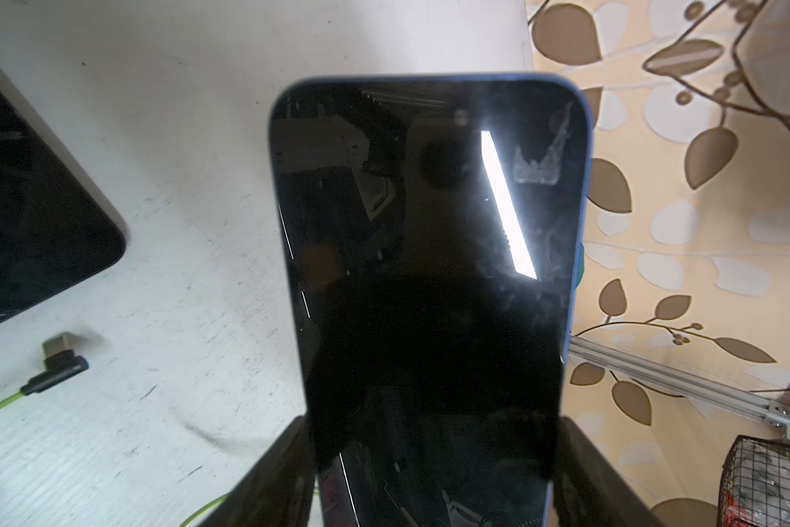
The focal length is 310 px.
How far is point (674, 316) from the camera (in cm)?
60.2
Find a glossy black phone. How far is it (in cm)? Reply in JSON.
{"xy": [430, 176], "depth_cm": 7.5}
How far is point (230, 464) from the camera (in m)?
0.212
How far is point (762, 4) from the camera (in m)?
0.316
